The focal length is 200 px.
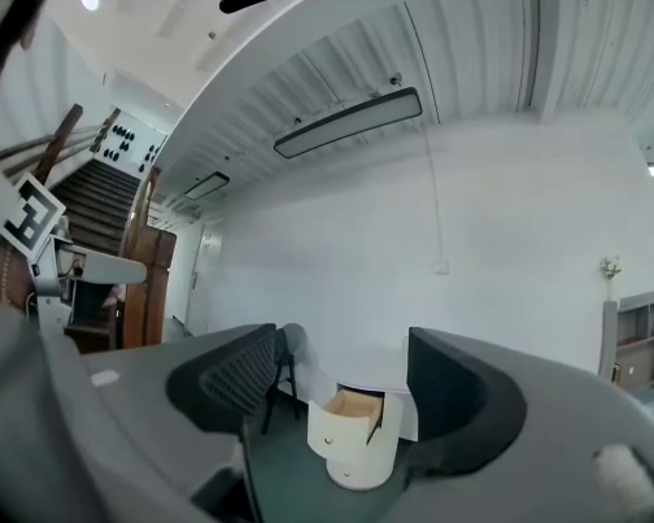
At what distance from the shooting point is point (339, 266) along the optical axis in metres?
1.621

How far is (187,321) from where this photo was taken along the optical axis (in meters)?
3.251

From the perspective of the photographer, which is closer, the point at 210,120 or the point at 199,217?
the point at 210,120

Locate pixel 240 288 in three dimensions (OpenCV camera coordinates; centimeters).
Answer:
(-107.8, 35.8, 236.9)

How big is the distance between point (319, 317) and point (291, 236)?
868 millimetres

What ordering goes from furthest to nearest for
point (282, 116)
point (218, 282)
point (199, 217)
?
point (199, 217) → point (218, 282) → point (282, 116)

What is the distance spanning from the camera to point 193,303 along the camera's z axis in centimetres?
316.7

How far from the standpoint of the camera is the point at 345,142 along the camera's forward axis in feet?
5.573

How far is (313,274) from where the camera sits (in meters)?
1.762

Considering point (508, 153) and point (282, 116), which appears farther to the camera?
point (282, 116)

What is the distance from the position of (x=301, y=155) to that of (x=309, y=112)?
63.5cm

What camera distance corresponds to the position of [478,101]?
3.043 feet

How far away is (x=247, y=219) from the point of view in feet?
8.468

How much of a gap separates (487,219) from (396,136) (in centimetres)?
108.6

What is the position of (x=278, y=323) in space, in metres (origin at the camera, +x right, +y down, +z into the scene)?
(-0.481, 0.623, 1.909)

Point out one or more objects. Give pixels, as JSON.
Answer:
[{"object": "rounded cream pedestal", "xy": [354, 467]}]

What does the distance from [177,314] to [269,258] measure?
3.174 metres

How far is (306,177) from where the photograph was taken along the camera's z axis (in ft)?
6.704
